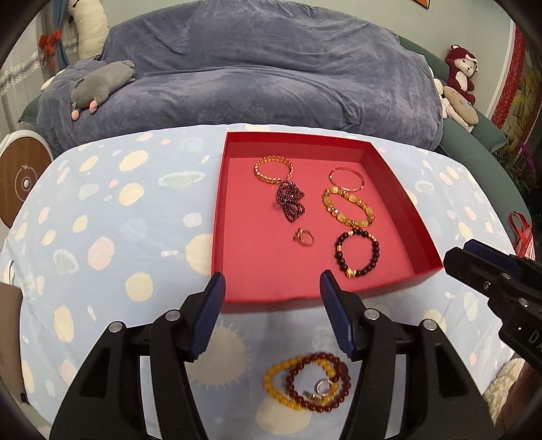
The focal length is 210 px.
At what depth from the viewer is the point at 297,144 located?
31.1 centimetres

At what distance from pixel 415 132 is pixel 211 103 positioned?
98.9 centimetres

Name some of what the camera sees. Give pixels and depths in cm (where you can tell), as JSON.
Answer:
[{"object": "yellow bead bracelet", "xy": [274, 380]}, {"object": "dark red bead bracelet", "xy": [340, 392]}, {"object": "light blue spotted cloth", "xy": [118, 237], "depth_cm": 21.5}, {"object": "silver ring", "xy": [323, 387]}, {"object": "black bead bracelet", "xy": [357, 253]}, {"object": "gold ring", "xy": [303, 237]}]

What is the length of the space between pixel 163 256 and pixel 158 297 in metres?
0.05

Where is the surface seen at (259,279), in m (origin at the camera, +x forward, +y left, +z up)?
(0.205, 0.012, -0.060)

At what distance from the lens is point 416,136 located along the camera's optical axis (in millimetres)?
844

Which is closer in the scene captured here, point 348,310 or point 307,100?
point 348,310

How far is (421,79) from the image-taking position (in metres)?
0.83

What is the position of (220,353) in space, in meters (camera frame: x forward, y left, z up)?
(0.157, 0.046, -0.120)

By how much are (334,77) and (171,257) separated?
117.4 centimetres

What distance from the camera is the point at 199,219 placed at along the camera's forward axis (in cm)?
24.5

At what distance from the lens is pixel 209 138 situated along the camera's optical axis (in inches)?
14.08

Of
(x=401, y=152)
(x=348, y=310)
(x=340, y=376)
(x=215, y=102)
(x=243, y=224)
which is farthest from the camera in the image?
(x=215, y=102)

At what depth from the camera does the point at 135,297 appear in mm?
175

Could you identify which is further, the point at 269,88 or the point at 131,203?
the point at 269,88

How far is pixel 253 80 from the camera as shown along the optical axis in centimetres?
73.3

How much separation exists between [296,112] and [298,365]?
32.33 inches

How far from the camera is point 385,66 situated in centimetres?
85.7
